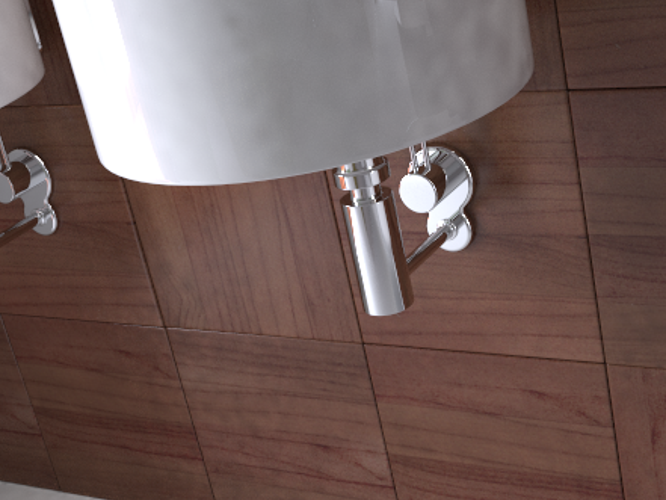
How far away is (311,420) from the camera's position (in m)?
1.75

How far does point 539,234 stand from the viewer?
4.75 feet

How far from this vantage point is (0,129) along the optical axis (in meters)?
1.81

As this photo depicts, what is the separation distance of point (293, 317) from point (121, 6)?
0.69 m

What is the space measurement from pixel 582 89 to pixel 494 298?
11.0 inches

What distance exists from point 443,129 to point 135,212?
0.75 m

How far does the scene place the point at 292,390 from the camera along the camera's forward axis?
5.73ft

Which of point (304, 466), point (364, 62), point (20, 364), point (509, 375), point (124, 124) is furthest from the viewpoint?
point (20, 364)

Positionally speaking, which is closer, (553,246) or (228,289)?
(553,246)

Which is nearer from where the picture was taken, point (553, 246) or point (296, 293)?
point (553, 246)

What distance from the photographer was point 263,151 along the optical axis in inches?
42.1

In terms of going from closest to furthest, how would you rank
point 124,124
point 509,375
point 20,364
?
point 124,124 → point 509,375 → point 20,364

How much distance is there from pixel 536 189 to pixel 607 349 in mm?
198

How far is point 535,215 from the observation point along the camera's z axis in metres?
1.44

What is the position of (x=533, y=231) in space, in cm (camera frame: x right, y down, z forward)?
(22, -2, 145)

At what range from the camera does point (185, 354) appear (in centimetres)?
182

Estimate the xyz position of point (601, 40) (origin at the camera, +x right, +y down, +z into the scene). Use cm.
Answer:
(26, -21, 131)

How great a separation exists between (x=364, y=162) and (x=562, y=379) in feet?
1.27

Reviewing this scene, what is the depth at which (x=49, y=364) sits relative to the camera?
1984 millimetres

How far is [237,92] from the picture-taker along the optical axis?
1053 mm

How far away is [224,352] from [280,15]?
2.71 ft

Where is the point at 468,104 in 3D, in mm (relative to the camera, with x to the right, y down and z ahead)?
(112, -119, 1104)

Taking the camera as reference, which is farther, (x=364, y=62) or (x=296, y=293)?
(x=296, y=293)
